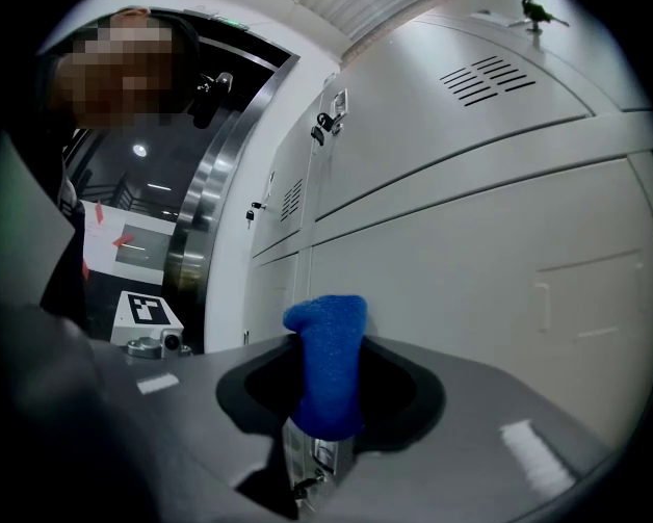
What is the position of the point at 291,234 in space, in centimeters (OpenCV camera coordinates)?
(-5.3, -4.1, 23.3)

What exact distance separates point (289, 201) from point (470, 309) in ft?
0.937

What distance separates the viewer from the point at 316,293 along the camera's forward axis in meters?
0.158

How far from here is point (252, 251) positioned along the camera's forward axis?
43.0 cm

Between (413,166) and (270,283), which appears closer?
(413,166)

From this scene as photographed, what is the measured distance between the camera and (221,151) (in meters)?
0.424

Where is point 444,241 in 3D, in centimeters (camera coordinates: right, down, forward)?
(6.7, -1.1, 7.6)

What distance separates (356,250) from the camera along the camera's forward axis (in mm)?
128

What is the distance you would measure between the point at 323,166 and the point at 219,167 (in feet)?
1.484

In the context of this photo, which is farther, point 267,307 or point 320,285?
point 267,307

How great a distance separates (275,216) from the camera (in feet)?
1.041

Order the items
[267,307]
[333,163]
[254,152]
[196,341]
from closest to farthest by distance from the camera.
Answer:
[333,163], [267,307], [196,341], [254,152]

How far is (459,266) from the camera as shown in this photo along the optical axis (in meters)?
0.068

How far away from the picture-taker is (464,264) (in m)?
0.066

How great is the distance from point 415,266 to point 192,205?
55.3 centimetres

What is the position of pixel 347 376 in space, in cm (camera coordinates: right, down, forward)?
(1.3, 7.0, 8.2)

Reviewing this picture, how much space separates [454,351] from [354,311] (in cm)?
6.1

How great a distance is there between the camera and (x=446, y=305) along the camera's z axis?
70mm

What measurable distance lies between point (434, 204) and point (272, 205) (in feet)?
1.142

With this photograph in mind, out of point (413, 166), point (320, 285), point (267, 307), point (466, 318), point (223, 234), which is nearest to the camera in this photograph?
point (466, 318)

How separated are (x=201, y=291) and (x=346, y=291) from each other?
1.377ft

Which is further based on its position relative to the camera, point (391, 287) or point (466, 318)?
point (391, 287)

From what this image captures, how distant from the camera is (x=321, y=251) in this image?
164 millimetres
